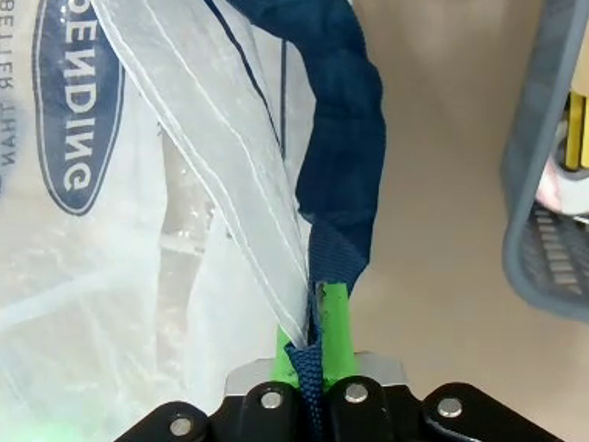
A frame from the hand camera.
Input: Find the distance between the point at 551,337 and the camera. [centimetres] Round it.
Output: 34 centimetres
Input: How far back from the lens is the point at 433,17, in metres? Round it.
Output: 0.31 metres
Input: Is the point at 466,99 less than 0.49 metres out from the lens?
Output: Yes
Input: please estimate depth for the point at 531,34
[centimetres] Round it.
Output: 29 centimetres
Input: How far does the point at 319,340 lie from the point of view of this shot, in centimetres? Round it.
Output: 13 centimetres
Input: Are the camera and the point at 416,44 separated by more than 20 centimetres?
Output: Yes
